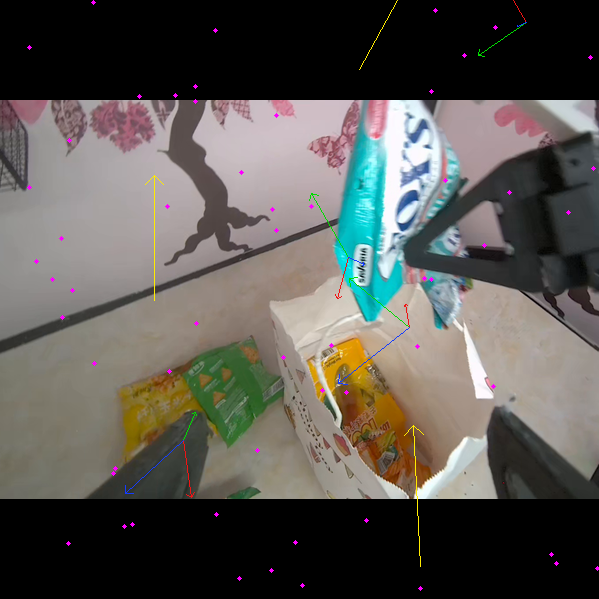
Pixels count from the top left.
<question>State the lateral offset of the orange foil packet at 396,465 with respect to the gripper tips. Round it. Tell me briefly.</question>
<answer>Around 7 cm to the right.</answer>
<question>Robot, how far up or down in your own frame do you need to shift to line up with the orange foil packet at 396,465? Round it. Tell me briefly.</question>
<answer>31 cm down in the wrist view.</answer>
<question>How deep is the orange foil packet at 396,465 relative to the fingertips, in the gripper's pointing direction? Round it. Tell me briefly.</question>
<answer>About 17 cm along the axis.</answer>
